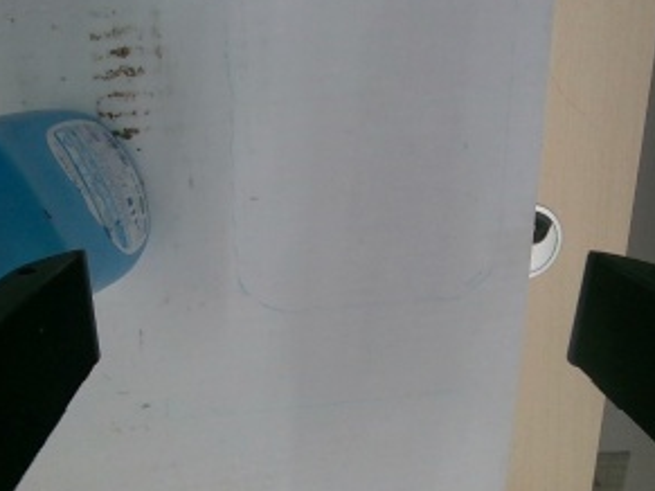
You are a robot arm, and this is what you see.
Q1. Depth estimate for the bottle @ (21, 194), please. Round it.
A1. 0.13 m

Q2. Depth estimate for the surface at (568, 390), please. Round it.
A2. 0.41 m

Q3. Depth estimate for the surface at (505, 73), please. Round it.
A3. 0.32 m

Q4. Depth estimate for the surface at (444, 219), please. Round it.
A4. 0.33 m

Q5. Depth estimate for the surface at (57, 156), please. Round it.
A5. 0.17 m

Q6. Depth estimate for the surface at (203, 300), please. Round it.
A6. 0.31 m

